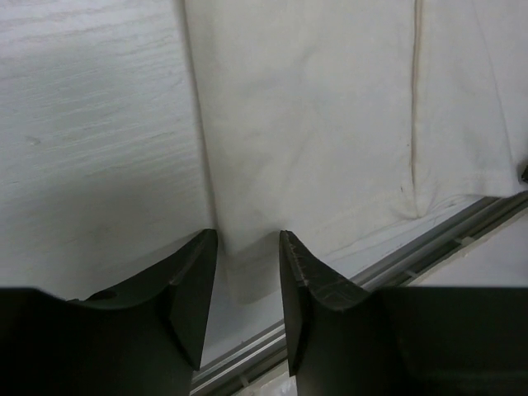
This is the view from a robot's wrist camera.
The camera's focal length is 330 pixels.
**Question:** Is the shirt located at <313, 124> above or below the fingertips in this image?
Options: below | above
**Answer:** above

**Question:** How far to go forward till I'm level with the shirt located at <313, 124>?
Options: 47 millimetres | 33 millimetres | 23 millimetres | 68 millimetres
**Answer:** 47 millimetres

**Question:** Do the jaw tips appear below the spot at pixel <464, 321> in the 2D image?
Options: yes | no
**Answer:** no

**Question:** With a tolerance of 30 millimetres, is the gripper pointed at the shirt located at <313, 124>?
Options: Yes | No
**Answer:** No

